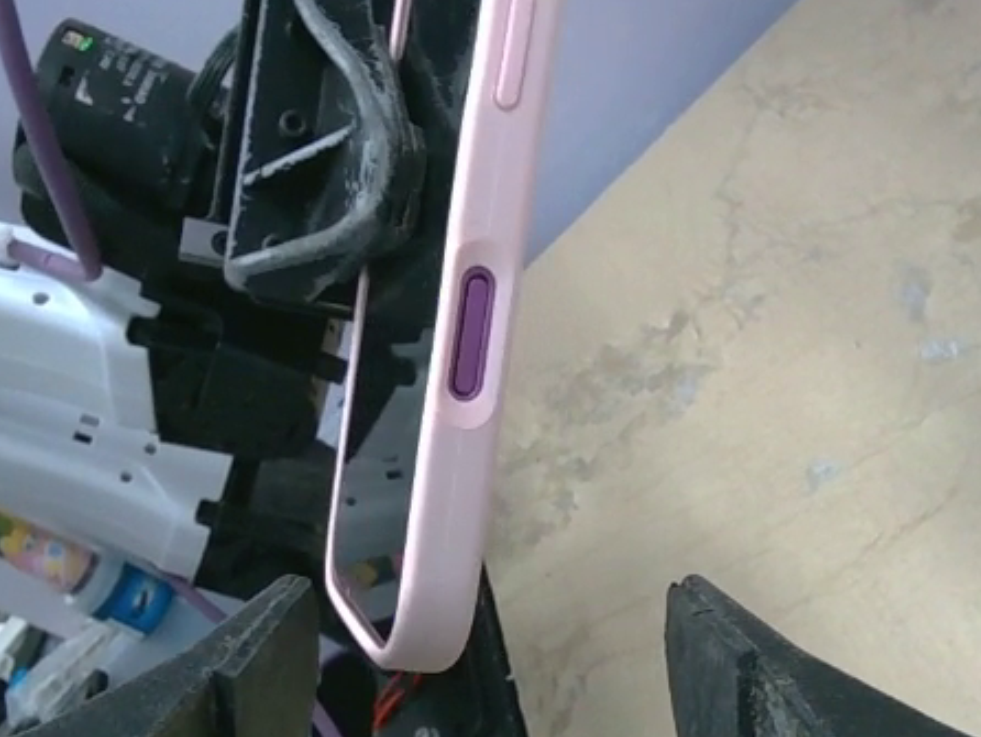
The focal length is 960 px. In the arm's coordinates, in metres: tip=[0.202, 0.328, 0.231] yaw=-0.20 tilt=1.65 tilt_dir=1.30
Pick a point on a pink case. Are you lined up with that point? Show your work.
Pink case: pixel (520, 9)
Spot straight below the gripper: (491, 594)
Offset right in the picture ≈ 0.053 m
Offset up in the picture ≈ 0.044 m
Picture right, in the arm's axes = (cos(yaw), sin(yaw)) = (cos(-0.20), sin(-0.20)) = (0.980, -0.199)
Picture up, in the arm's axes = (-sin(yaw), cos(yaw)) = (0.199, 0.980)
Move = offset right × picture right + offset up × picture up = 0.053 × (0.980, -0.199) + 0.044 × (0.199, 0.980) = (0.061, 0.033) m
Goal = tip + move = (0.202, 0.328) + (0.061, 0.033) = (0.263, 0.361) m
Length of the move = √(0.061² + 0.033²) = 0.069 m
Lined up (within 0.02 m)? 0.069 ≥ 0.02, so no
